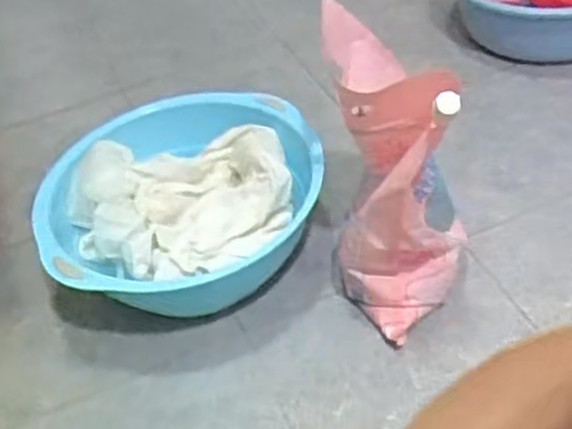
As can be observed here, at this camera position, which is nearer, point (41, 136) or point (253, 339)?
point (253, 339)

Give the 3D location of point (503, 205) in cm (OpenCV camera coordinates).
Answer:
(29.6, -1.3, 105.6)

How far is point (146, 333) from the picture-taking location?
0.978 metres

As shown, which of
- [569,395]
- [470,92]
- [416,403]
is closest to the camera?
[569,395]

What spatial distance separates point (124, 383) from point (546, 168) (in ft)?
2.122

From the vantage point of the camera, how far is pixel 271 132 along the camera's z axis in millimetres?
1040

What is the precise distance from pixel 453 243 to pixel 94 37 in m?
1.120

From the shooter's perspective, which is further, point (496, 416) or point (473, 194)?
point (473, 194)

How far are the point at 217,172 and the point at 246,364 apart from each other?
0.279 m

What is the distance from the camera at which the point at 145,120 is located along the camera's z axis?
1092 millimetres

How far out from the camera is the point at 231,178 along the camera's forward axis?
1050 millimetres

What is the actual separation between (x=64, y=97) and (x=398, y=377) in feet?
3.521

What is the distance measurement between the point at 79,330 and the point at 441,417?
78.7cm

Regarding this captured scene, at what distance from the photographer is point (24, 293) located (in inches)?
41.70

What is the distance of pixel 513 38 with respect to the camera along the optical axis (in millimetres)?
1259

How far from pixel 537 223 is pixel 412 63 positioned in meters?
0.483

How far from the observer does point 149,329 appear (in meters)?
0.984

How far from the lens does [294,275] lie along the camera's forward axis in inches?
39.81

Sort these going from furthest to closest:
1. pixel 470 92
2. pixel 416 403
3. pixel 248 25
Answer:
1. pixel 248 25
2. pixel 470 92
3. pixel 416 403

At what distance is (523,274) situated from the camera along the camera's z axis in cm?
95.6

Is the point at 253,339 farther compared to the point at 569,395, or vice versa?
the point at 253,339

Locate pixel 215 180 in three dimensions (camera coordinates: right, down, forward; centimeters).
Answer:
(-9.4, -4.5, 104.9)

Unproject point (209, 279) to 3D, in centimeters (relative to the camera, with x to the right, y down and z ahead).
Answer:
(-8.6, 7.3, 88.7)
